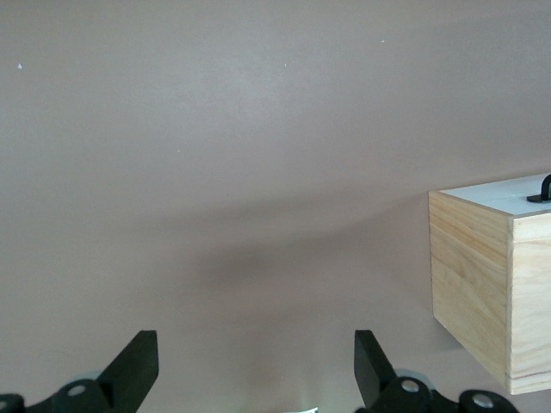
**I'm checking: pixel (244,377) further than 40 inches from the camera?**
nope

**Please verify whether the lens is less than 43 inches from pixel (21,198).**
yep

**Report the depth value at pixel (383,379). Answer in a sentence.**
Seen from the camera, pixel (383,379) lies at a depth of 4.5 inches.

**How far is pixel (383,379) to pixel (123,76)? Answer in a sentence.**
The direct distance between pixel (383,379) and pixel (123,76) works out to 22.0 inches.

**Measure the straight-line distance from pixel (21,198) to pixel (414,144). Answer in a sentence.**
Taking depth into account, pixel (21,198) and pixel (414,144) are 26.4 inches apart.

